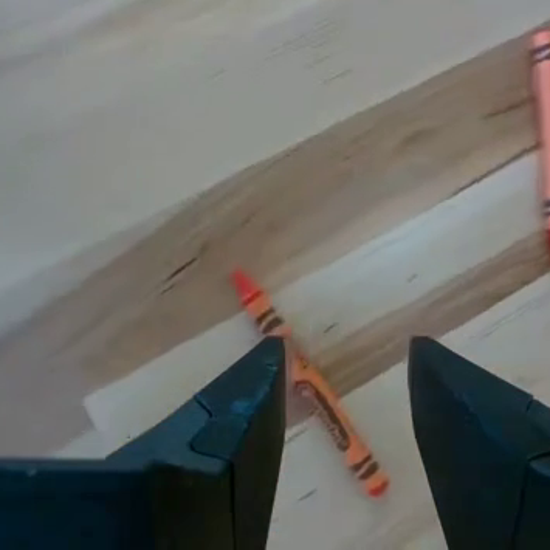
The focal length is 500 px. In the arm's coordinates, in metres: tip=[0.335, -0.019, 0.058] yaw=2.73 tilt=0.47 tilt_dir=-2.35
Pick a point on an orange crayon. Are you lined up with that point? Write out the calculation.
Orange crayon: pixel (307, 386)
Spot straight below the gripper: (301, 346)
Gap right in the picture ≈ 0.002 m
Gap up in the picture ≈ -0.014 m
Picture right, in the arm's axes = (cos(yaw), sin(yaw)) = (cos(2.73), sin(2.73)) = (-0.916, 0.400)
Picture up, in the arm's axes = (-sin(yaw), cos(yaw)) = (-0.400, -0.916)
Move = gap right × picture right + gap up × picture up = 0.002 × (-0.916, 0.400) + (-0.014) × (-0.400, -0.916) = (0.004, 0.014) m
New position = tip + move = (0.335, -0.019) + (0.004, 0.014) = (0.339, -0.005) m
Length of the move = √(0.004² + 0.014²) = 0.015 m
Lined up (within 0.02 m)? 0.015 < 0.02, so yes
